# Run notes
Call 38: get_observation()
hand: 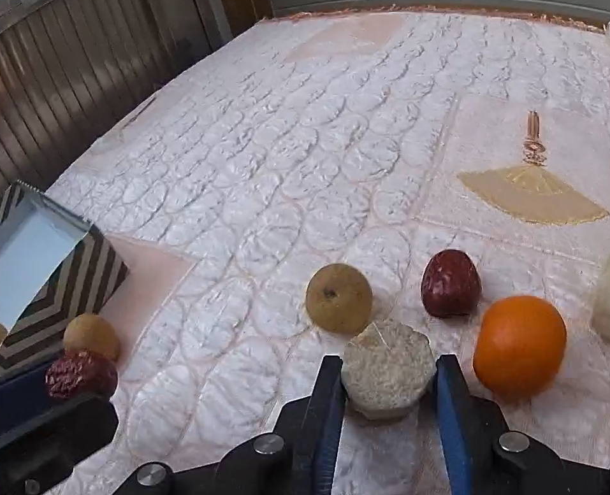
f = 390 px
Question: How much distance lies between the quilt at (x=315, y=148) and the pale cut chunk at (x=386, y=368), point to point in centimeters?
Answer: 15.9 centimetres.

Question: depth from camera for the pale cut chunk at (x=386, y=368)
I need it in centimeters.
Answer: 10.9 centimetres.

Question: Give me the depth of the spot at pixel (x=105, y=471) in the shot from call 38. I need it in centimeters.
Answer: 12.7 centimetres.

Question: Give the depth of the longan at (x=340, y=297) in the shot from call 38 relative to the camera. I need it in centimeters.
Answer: 13.0 centimetres.

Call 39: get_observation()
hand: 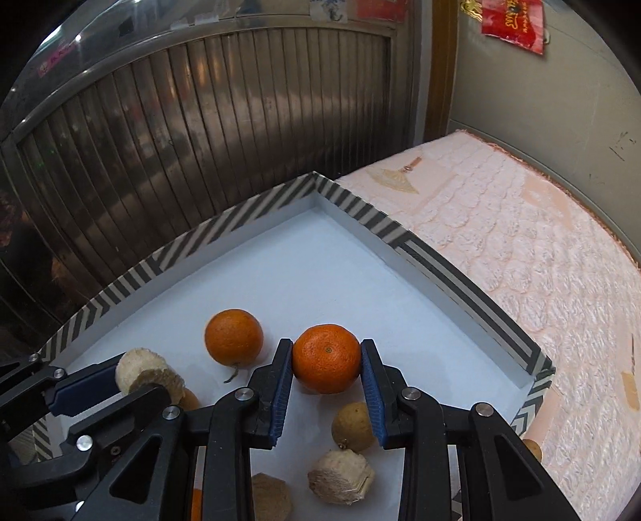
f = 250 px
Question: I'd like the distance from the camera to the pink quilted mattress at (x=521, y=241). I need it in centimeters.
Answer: 18.9 centimetres.

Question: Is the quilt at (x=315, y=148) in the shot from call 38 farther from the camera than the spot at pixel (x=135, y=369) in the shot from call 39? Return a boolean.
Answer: True

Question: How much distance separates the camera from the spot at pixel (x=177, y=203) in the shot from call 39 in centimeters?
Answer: 27.1 centimetres.

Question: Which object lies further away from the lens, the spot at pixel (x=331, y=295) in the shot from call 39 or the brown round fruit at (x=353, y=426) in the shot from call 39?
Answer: The spot at pixel (x=331, y=295) in the shot from call 39.

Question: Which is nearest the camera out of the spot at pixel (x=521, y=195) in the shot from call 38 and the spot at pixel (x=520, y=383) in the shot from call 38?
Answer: The spot at pixel (x=520, y=383) in the shot from call 38.

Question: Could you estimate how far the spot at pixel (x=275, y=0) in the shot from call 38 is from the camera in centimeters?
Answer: 66.8 centimetres.

